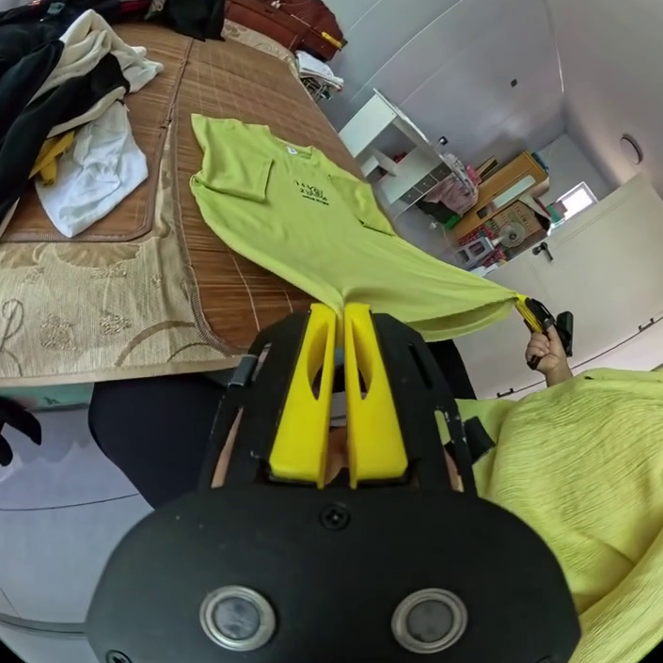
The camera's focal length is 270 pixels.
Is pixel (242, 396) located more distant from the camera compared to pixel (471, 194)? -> no
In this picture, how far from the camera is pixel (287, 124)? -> 28.3 inches
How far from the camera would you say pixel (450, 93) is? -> 76.3 inches
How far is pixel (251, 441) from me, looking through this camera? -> 2.7 inches
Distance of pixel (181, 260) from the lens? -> 12.0 inches
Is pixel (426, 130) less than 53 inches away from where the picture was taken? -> no
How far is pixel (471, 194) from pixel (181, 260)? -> 153.0 inches
